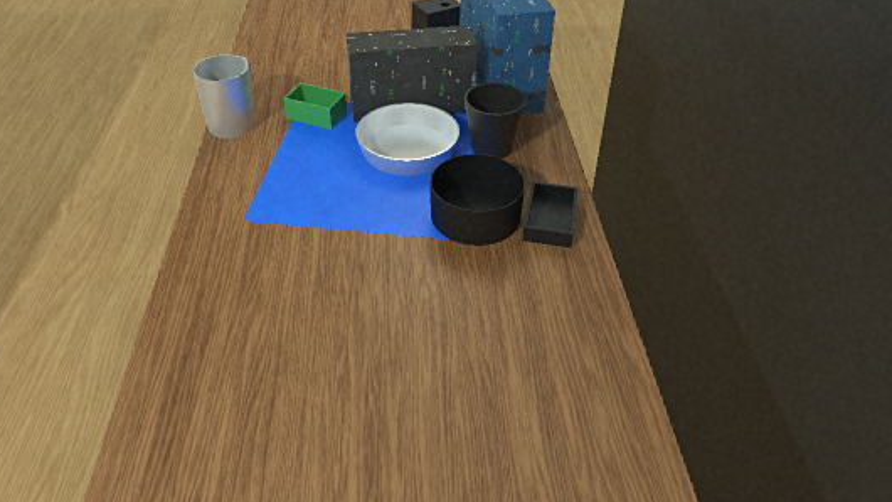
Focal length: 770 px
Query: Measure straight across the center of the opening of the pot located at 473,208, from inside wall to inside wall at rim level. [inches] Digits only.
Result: 4.2
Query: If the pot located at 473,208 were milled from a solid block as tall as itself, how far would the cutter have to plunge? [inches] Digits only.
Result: 1.9
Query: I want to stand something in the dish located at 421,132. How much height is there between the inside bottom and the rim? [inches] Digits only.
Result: 1.1
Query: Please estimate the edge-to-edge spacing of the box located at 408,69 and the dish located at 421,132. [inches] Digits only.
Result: 0.3
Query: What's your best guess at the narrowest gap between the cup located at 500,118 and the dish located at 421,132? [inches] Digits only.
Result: 0.5
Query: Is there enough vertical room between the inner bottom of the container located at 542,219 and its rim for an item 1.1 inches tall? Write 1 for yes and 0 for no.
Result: 0
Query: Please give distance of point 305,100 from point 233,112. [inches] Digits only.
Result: 5.0
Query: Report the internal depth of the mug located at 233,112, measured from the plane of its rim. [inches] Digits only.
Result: 3.5
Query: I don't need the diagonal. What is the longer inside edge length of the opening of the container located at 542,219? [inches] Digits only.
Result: 3.1
